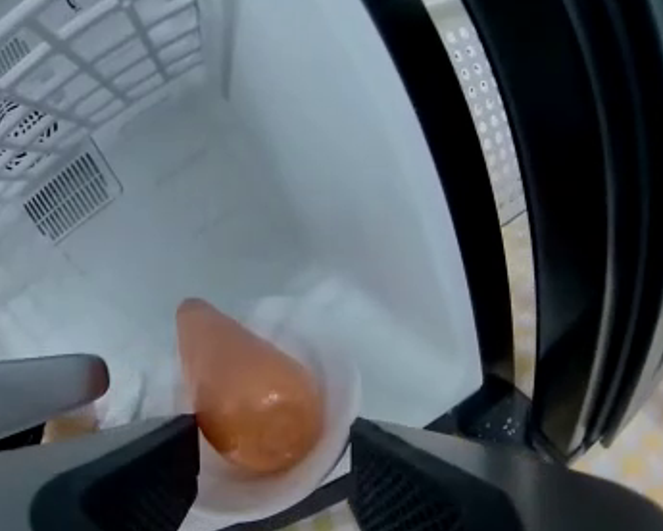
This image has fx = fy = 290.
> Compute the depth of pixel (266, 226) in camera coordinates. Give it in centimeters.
26.9 cm
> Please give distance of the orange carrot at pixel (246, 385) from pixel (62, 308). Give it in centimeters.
27.7 cm
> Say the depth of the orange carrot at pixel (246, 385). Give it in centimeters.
8.8 cm
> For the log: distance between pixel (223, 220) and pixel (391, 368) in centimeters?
19.9 cm
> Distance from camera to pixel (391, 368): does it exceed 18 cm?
nope
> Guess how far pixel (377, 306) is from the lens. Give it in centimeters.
16.2 cm
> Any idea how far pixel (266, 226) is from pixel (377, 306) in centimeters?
15.0 cm
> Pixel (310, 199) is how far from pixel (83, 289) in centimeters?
24.4 cm
